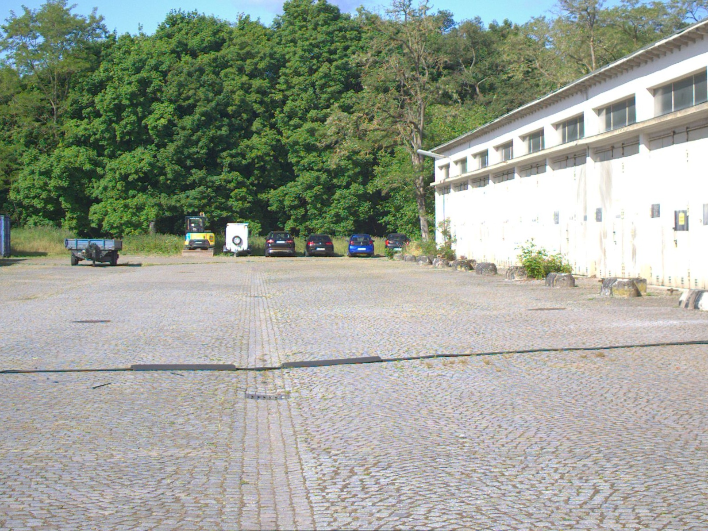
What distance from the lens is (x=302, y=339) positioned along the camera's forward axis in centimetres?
2207

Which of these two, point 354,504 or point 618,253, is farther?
point 618,253

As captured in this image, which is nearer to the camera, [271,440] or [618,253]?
[271,440]

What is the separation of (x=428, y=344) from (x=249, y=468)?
31.9ft

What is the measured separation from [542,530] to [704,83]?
27.6m

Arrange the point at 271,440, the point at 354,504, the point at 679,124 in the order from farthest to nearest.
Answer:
the point at 679,124 > the point at 271,440 > the point at 354,504

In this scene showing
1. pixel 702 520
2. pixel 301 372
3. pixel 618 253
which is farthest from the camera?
pixel 618 253

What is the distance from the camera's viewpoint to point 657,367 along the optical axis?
52.9 feet

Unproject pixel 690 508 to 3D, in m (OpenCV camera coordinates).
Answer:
(1.83, 1.32, 8.29)

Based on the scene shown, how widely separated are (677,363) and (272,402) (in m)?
4.75

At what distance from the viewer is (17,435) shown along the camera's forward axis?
1161cm

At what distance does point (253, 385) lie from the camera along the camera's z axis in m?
15.9

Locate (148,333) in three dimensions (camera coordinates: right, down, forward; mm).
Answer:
(-3100, 1023, 22855)

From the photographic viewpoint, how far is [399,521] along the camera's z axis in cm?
818

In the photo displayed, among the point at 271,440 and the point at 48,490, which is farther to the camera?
the point at 271,440

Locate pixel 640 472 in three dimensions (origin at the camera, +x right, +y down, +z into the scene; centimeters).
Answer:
(180, 129, 953)

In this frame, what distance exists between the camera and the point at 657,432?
11.2 m

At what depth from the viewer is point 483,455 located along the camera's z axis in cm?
1029

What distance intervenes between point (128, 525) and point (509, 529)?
2.02 meters

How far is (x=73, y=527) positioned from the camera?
312 inches

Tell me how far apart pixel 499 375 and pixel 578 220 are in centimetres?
3255

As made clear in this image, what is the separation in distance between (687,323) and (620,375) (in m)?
7.09

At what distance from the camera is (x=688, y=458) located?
10.0 m
